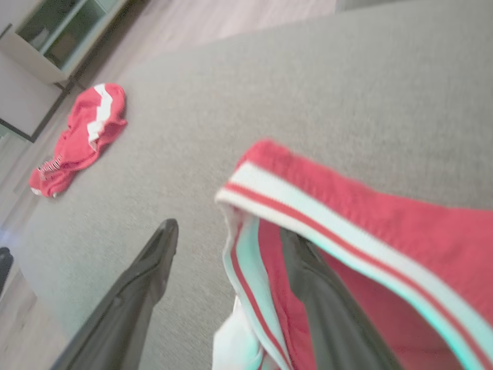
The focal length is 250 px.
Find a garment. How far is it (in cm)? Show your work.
Position in the image: (95, 121)
Edges: (49, 196), (117, 84)
Apparent size = √((117 − 49)² + (196 − 84)²) = 131 px
Actual size ≈ 23.1 cm
Depth = focal length × actual size ÷ apparent size = 250 × 23.1 ÷ 131 = 44.1 cm
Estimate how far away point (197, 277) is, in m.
0.210
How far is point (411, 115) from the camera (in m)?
0.167
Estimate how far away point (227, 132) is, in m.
0.255
